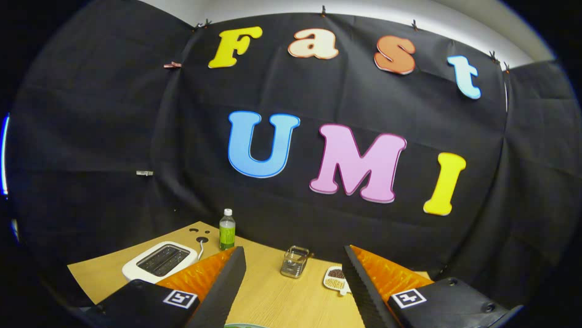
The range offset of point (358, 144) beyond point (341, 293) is 0.262 meters.
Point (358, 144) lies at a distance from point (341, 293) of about 0.628 meters.
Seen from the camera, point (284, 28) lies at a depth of 0.831 meters.
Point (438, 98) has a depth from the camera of 0.659 meters.
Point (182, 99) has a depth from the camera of 1.008 meters.
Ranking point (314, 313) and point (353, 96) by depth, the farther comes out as point (353, 96).
